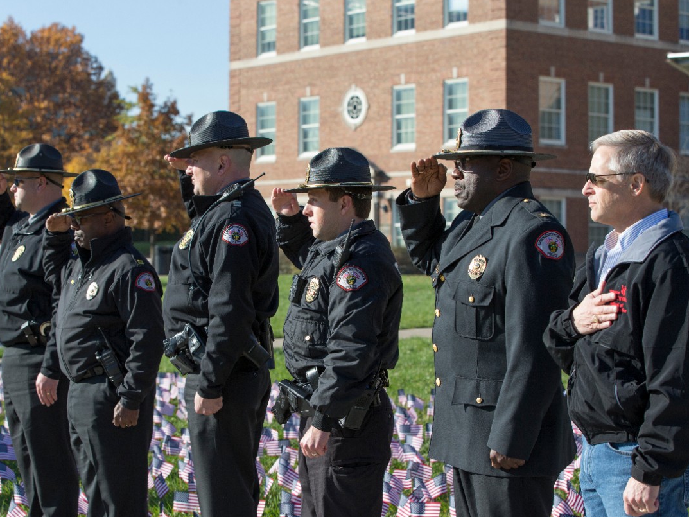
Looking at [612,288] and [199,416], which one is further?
[199,416]

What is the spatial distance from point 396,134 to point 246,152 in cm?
2856

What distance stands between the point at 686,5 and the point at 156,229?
21.4m

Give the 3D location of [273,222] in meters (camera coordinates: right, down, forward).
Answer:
(-0.34, -0.17, 4.56)

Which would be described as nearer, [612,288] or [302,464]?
[612,288]

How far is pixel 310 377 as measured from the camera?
4198 mm

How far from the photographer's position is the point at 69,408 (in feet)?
16.2

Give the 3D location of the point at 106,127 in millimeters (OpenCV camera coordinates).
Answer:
(-14250, -7857, 56666)

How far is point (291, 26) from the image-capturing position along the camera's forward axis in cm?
3485

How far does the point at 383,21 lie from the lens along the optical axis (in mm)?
32669

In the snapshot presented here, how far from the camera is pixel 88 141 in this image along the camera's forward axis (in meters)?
55.2

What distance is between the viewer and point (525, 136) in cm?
379

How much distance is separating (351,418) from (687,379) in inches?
59.3

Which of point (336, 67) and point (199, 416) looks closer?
point (199, 416)

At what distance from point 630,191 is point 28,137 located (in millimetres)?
53475

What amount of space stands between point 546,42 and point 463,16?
2.81 meters

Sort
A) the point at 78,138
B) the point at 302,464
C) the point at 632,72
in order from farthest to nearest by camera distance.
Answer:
the point at 78,138 > the point at 632,72 > the point at 302,464

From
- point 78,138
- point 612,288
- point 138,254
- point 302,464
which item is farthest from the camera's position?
point 78,138

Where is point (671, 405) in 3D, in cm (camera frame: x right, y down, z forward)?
(102, 46, 297)

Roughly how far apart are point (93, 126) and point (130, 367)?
53.6 meters

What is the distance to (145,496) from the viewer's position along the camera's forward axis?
16.2 ft

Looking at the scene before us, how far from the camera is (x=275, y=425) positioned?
27.6ft

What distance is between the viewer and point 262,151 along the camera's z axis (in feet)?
119
